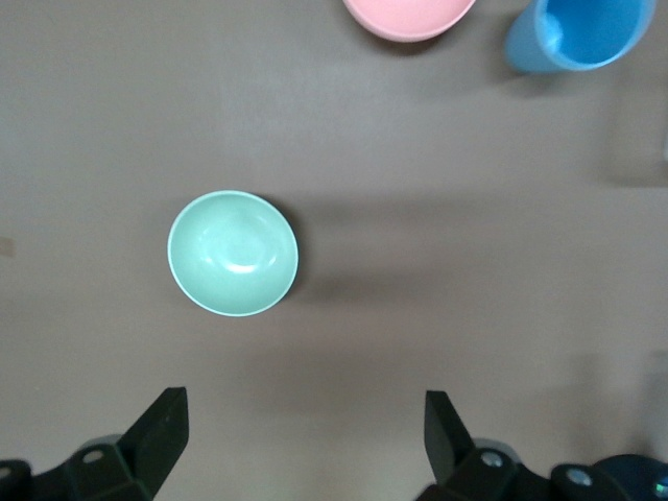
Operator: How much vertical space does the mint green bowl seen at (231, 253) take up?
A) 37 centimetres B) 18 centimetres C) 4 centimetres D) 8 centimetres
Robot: C
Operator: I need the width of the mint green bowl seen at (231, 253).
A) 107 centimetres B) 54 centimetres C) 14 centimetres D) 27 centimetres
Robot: C
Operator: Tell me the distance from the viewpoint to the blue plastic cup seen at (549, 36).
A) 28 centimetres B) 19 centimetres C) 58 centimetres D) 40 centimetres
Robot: D
